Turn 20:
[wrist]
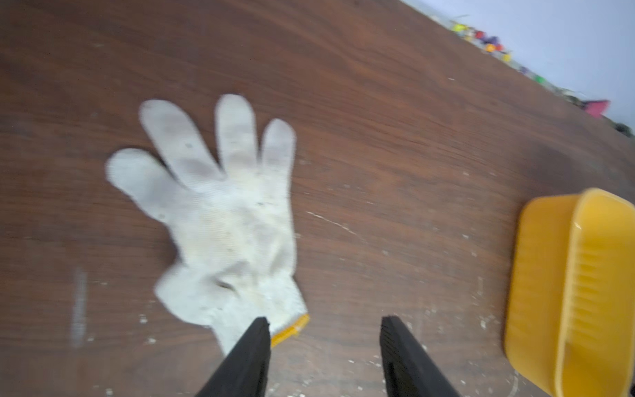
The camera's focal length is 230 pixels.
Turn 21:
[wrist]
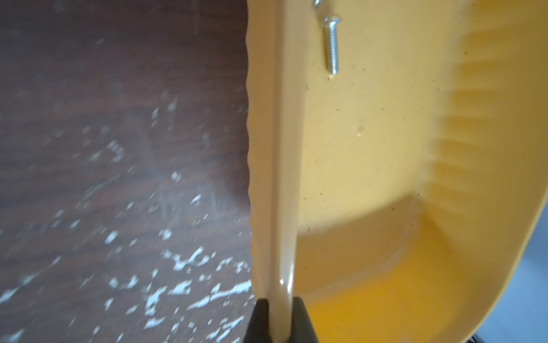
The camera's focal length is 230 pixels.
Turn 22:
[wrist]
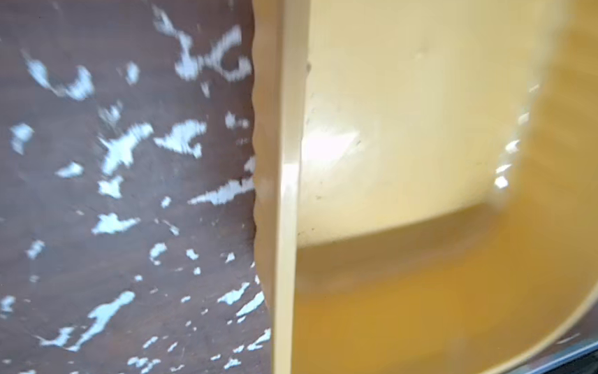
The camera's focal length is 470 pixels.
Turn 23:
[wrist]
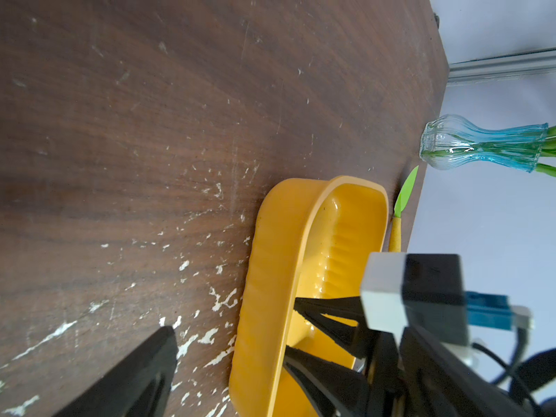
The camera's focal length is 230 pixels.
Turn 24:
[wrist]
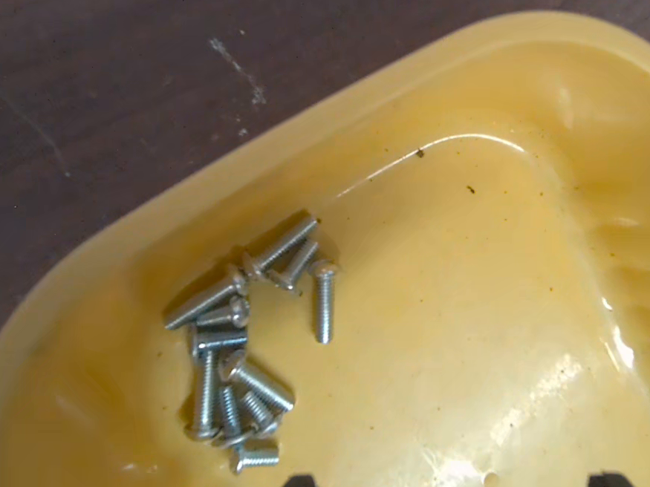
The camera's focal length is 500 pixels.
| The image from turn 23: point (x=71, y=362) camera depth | 5.4 inches |
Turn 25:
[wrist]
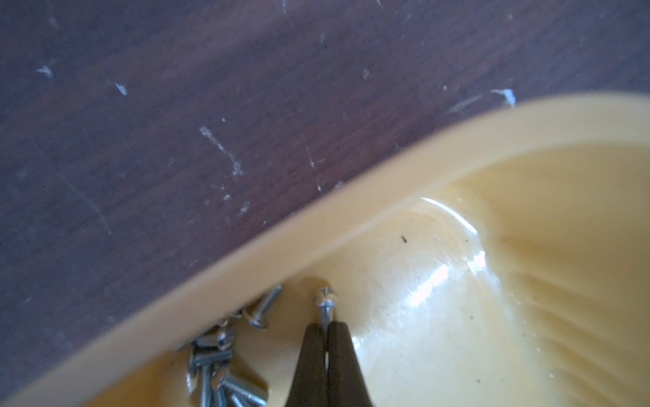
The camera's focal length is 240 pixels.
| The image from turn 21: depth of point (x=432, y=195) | 7.4 inches |
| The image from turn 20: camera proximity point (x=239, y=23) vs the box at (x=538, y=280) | Point (x=239, y=23) |
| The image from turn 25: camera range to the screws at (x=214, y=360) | 3.8 inches |
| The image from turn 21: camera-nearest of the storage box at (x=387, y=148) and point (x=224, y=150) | Point (x=224, y=150) |
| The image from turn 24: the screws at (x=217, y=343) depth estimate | 6.3 inches |
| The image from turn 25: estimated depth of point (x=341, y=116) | 3.6 inches |
